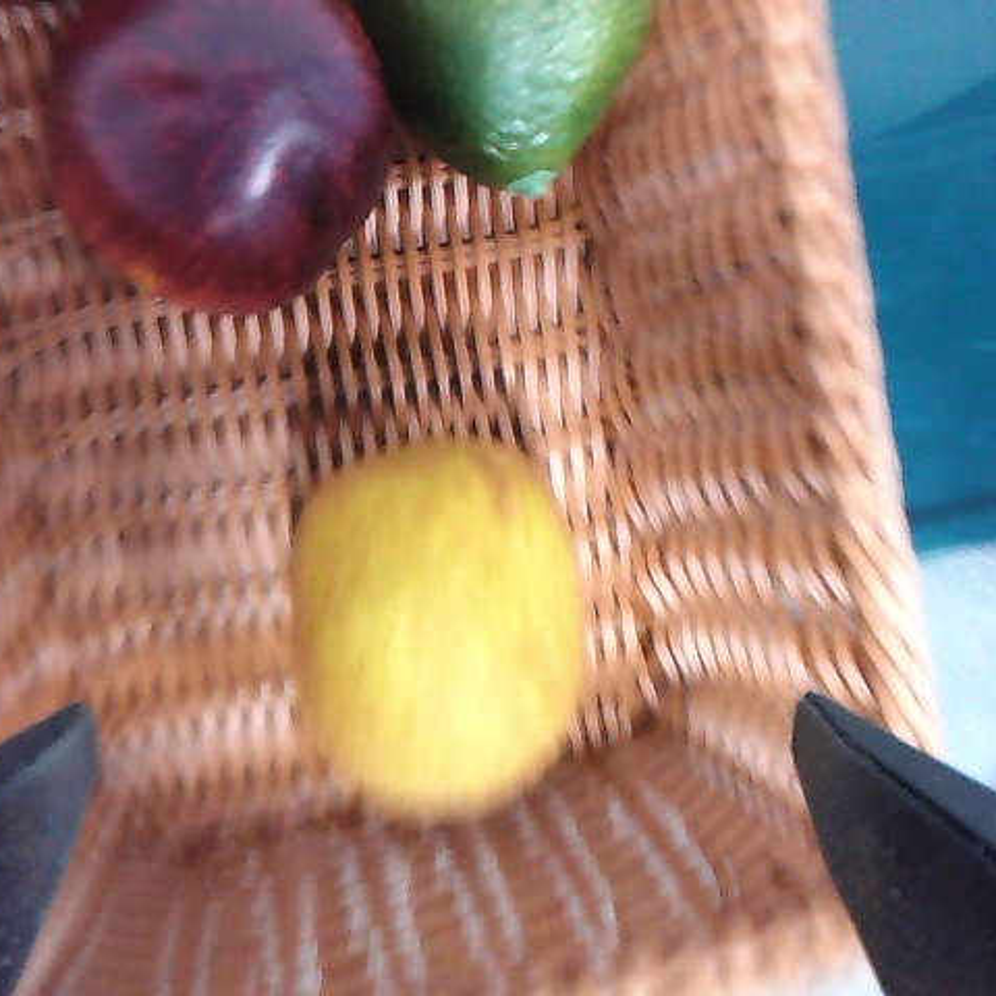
If this photo were flipped left-to-right, on which side would the dark purple fruit at pixel (218, 125) appear, right or left? Format: JSON
Answer:
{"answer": "right"}
Consider two statements: the green fruit at pixel (505, 84) is to the right of the dark purple fruit at pixel (218, 125), and the green fruit at pixel (505, 84) is to the left of the dark purple fruit at pixel (218, 125). Which statement fails, the second claim or the first claim? Format: JSON
Answer:
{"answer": "the second claim"}
